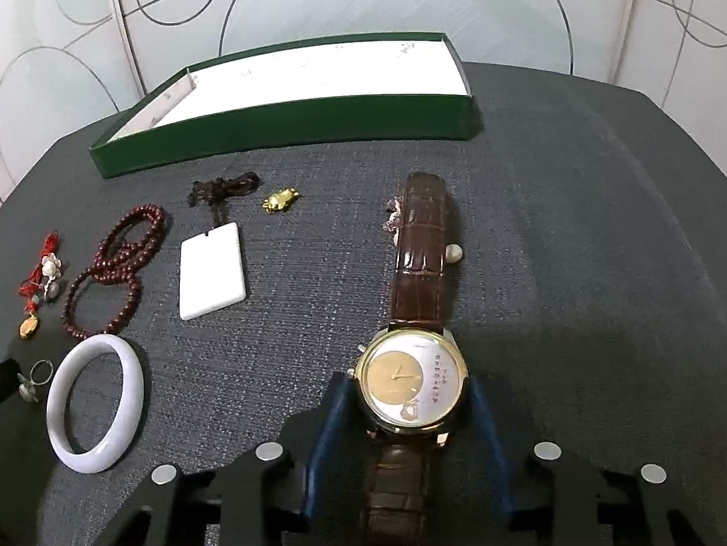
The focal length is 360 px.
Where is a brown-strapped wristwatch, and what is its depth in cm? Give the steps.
Location: (411, 374)
Opposite edges: (358, 387), (458, 407)
Apparent span = √((458 - 358)² + (407 - 387)²) = 102 px
Actual span ≈ 3.2 cm
Distance = focal length · actual span / apparent span = 360 · 3.2 / 102 = 11.3 cm
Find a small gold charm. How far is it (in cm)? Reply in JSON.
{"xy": [278, 202], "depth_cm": 18.8}
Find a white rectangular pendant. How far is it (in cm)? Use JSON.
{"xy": [210, 268], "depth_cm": 15.9}
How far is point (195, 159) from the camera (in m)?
0.234
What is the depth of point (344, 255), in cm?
16.9
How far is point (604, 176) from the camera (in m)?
0.218
